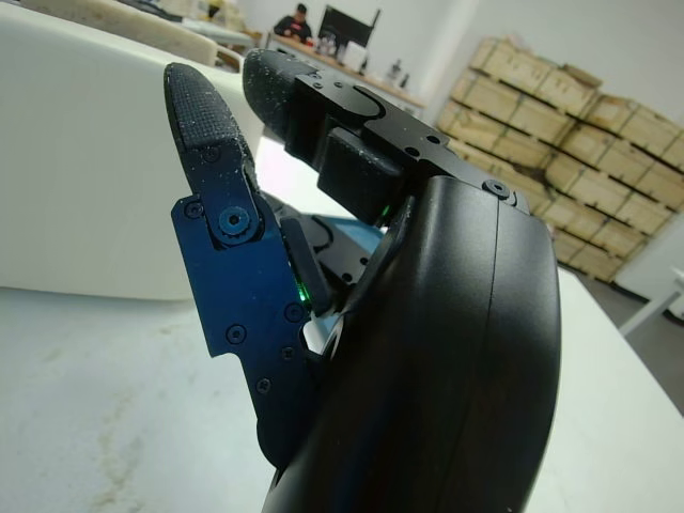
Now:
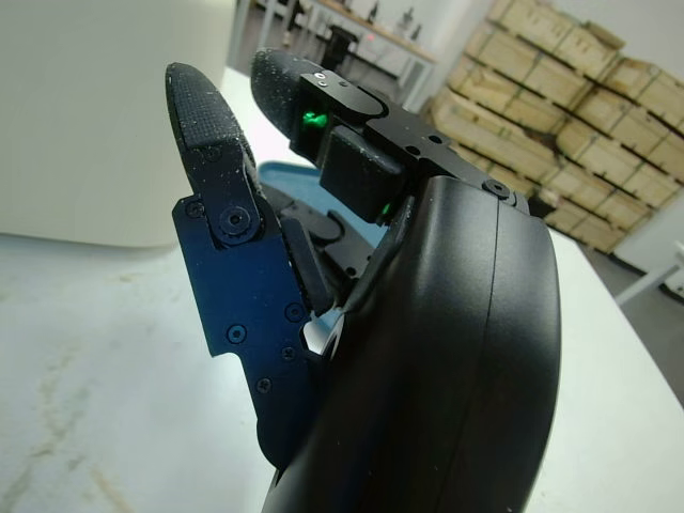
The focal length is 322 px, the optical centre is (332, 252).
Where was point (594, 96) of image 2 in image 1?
[578, 132]
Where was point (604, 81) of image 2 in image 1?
[586, 118]
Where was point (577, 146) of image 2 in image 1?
[566, 179]
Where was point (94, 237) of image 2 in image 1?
[139, 293]
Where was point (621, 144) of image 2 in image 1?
[609, 175]
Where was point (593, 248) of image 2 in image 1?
[593, 277]
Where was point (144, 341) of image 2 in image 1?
[187, 390]
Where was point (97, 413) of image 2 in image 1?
[151, 461]
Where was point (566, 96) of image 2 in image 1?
[551, 133]
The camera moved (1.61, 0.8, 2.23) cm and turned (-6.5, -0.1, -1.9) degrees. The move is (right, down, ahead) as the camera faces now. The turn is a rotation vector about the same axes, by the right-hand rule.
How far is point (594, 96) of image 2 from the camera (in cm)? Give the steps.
In image 1: (578, 132)
Lens distortion: small
Without the rotation = (578, 132) rotated by (6.5, 0.1, 1.9) degrees = (596, 97)
Parallax in x = 596 - 594 = 2 px, too small to triangulate
Depth ≈ 249.5 cm
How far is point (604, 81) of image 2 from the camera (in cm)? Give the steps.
In image 1: (586, 118)
Lens distortion: small
Without the rotation = (586, 118) rotated by (6.5, 0.1, 1.9) degrees = (606, 82)
Parallax in x = 606 - 604 = 2 px, too small to triangulate
Depth ≈ 242.0 cm
